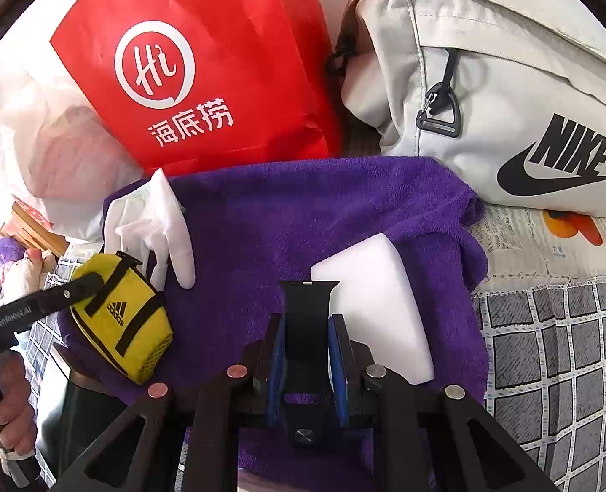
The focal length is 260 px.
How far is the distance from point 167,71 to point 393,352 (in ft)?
0.778

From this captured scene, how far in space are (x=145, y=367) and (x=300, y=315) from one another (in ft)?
0.454

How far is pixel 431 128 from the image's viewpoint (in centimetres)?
15.2

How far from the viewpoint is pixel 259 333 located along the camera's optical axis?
161 mm

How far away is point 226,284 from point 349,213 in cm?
10.7

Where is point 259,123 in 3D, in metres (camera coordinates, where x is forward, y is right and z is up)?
(0.187, -0.034, 0.096)

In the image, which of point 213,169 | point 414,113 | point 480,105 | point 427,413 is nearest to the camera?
point 427,413

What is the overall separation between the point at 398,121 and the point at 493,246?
119 millimetres

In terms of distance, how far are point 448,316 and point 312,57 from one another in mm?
194

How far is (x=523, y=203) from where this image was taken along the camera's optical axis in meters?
0.154

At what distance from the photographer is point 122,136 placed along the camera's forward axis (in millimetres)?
215

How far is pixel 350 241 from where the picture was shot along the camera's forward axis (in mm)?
176

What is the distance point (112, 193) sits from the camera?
0.259 metres

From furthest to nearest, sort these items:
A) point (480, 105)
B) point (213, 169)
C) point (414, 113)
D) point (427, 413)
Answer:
point (213, 169) > point (414, 113) > point (480, 105) > point (427, 413)

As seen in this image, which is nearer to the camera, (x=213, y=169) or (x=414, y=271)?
(x=414, y=271)

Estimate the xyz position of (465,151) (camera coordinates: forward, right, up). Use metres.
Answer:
(0.147, 0.113, 0.067)

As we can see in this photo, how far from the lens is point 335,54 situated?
0.185 metres

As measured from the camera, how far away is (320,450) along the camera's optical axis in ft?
0.339

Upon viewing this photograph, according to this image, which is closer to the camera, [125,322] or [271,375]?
[271,375]

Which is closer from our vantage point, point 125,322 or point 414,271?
point 414,271

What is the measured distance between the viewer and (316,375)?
10.7cm

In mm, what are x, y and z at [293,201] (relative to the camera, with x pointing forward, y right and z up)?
(211, -7, 36)

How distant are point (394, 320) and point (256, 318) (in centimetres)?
9.6
